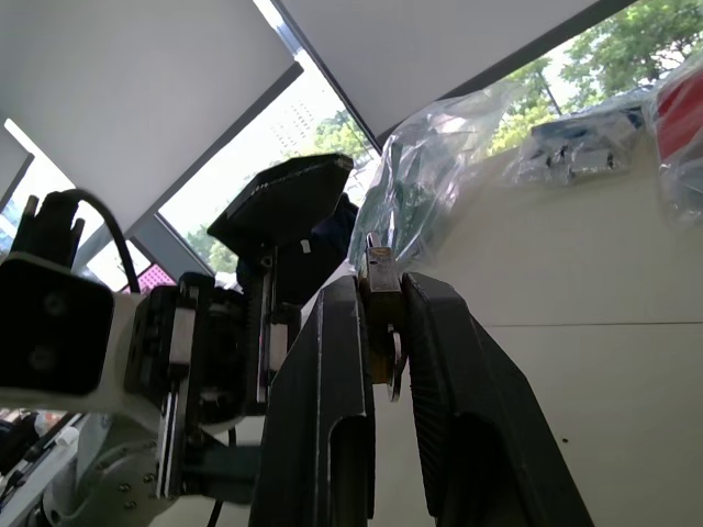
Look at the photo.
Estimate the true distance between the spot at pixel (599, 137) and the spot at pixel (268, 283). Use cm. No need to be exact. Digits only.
41
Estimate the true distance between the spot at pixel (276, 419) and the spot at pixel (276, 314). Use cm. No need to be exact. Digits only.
11
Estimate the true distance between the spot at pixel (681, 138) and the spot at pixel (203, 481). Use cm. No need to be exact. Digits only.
39
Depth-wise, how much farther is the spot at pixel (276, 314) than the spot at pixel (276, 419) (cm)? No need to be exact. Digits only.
11
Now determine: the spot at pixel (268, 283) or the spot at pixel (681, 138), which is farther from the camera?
spot at pixel (681, 138)
